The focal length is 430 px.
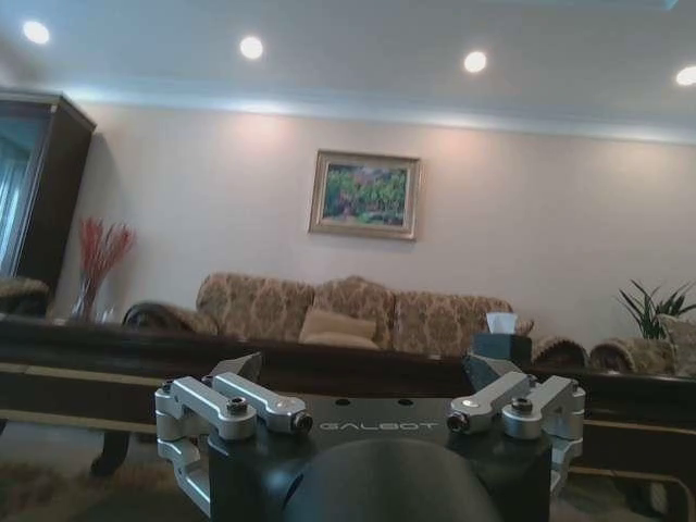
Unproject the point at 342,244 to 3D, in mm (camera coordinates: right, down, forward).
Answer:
(-8, -147, 3166)

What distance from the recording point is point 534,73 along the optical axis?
2.98m

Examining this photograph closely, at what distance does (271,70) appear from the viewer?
10.511 feet

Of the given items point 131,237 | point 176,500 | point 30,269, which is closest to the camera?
point 176,500

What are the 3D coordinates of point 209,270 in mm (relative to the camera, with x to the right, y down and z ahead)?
(-985, 47, 3132)

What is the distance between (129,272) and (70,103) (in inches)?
50.60

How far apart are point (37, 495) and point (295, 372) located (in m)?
1.03

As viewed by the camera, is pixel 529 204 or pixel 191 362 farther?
pixel 529 204

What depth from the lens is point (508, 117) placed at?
337.6 centimetres

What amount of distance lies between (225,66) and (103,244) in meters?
1.60

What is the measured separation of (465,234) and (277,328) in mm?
1544

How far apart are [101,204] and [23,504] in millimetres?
2536

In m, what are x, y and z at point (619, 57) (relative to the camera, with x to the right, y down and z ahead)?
(1.818, -1.363, 2.768)

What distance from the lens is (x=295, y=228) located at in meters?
3.20

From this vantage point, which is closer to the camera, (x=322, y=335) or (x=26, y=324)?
(x=26, y=324)

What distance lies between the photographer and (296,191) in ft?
10.71

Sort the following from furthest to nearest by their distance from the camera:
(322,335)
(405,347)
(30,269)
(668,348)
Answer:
1. (30,269)
2. (405,347)
3. (322,335)
4. (668,348)

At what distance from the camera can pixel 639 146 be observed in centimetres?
331.6

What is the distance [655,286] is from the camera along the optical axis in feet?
9.97

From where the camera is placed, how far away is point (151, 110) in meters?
3.44

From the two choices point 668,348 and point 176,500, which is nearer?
point 176,500

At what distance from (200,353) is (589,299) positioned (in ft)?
9.79

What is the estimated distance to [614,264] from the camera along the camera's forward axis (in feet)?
10.12
